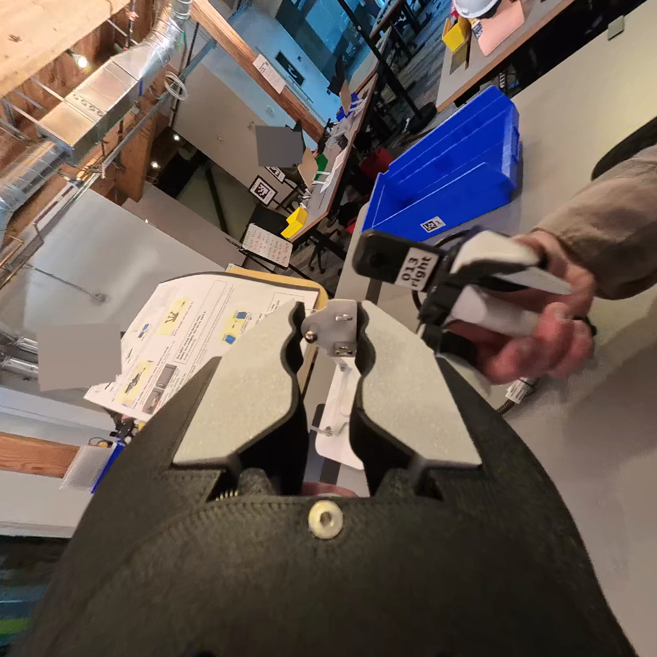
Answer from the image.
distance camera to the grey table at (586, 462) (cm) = 26.9
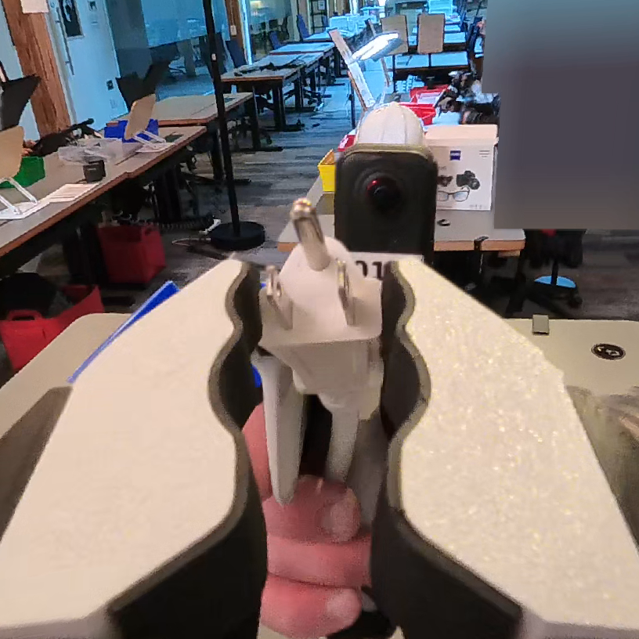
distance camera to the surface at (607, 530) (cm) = 7.1
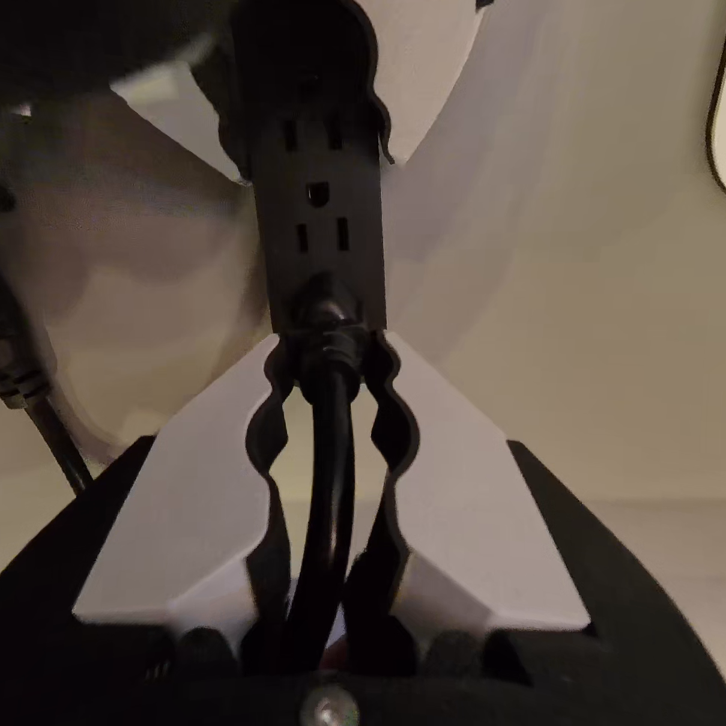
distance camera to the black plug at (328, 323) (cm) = 12.8
